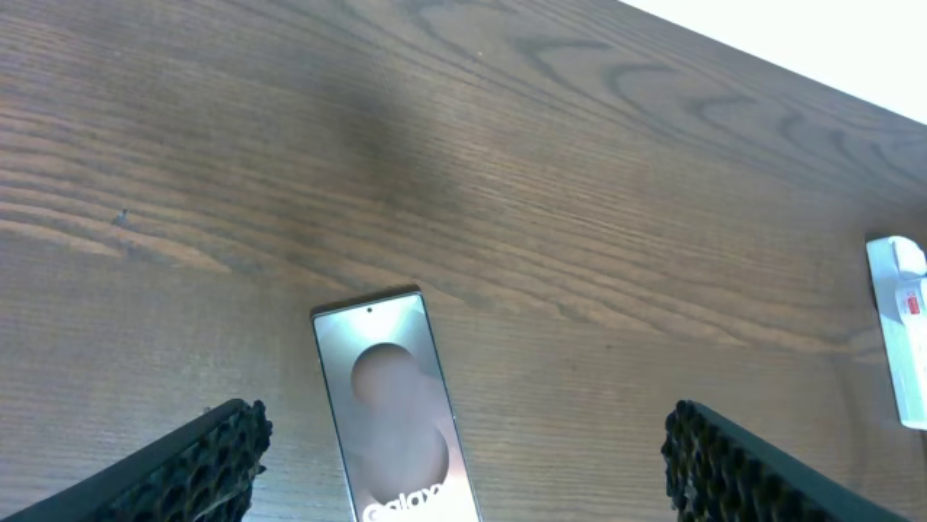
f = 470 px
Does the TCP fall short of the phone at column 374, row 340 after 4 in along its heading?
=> yes
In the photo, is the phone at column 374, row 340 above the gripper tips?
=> Yes.
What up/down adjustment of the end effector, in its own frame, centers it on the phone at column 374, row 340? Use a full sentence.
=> The up/down offset of the phone at column 374, row 340 from the tool axis, in the tool frame, is 4.4 in down.
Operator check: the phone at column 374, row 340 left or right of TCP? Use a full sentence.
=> To bring the tool in line with the phone at column 374, row 340, nudge it left.
